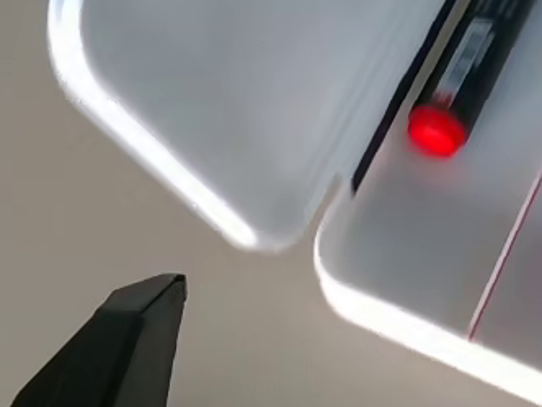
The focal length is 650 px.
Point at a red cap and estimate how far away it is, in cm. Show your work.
Location: (436, 131)
Edges: (409, 114), (460, 148)
Size in pixels = √((460 - 409)² + (148 - 114)²) = 61 px
Real size ≈ 1.7 cm
Distance from the camera = focal length × real size / size in pixels = 650 × 1.7 / 61 = 18.1 cm
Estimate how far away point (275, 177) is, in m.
0.168
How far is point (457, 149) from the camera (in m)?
0.186
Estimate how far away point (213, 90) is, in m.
0.146
